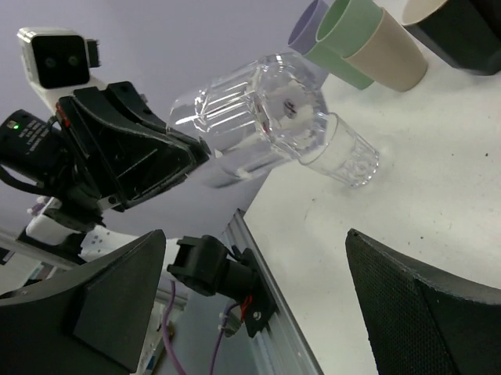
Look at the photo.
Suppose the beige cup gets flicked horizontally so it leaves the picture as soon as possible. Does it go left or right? right
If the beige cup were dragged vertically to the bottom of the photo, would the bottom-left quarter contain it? no
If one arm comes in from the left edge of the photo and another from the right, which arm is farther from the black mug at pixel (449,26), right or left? left
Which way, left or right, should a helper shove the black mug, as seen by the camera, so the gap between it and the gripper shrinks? left
